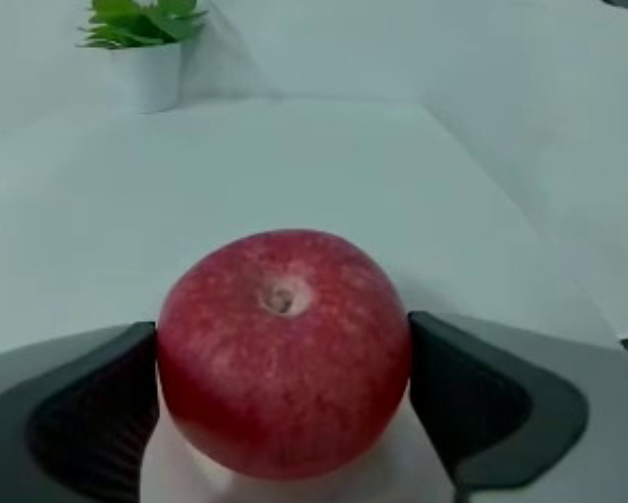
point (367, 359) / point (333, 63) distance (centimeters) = 47
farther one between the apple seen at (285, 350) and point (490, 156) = point (490, 156)
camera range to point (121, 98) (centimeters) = 40
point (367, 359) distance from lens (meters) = 0.10
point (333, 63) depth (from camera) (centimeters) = 44
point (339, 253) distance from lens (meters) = 0.11
